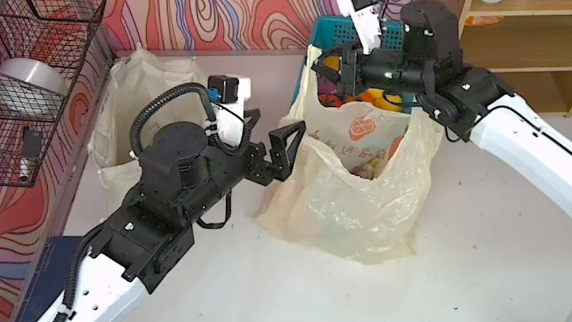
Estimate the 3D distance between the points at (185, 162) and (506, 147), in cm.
35.4
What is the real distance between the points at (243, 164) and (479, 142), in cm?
29.0
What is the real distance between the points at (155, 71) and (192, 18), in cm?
33.4
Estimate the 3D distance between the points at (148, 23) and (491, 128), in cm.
93.7
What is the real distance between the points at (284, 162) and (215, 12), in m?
0.68
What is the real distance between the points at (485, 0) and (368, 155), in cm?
36.3
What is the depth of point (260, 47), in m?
1.27
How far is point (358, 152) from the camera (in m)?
0.93
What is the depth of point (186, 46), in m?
1.27
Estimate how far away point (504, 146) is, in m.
0.54
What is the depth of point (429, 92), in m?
0.59
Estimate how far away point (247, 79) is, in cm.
60.5
